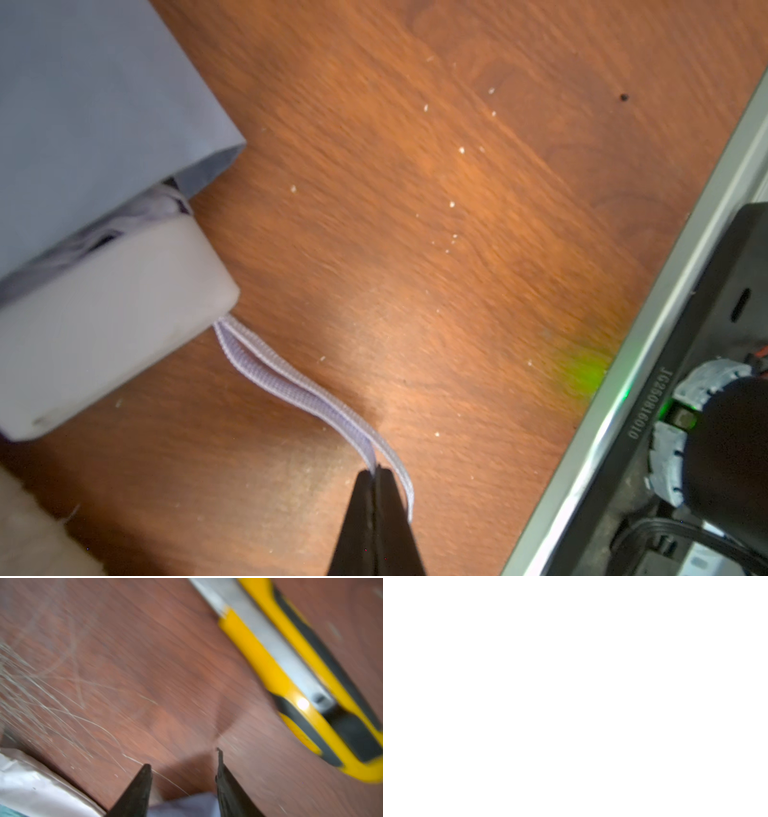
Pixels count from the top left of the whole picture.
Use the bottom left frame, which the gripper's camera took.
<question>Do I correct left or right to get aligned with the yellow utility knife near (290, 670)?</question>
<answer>Right</answer>
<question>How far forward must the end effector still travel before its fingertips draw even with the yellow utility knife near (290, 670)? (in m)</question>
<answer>~0.008 m</answer>
